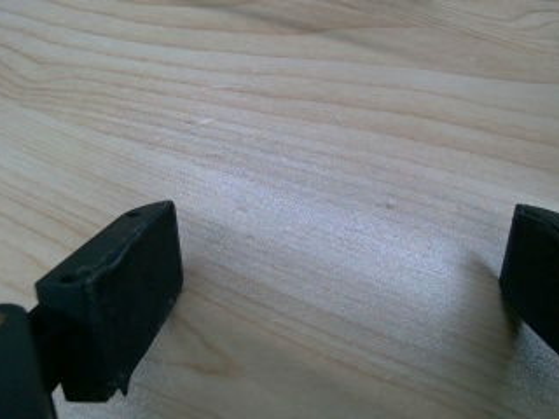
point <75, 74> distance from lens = 0.140 m
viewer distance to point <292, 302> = 0.098 m
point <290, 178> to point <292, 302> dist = 0.037 m
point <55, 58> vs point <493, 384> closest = point <493, 384>
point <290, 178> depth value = 0.115 m
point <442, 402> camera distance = 0.085 m
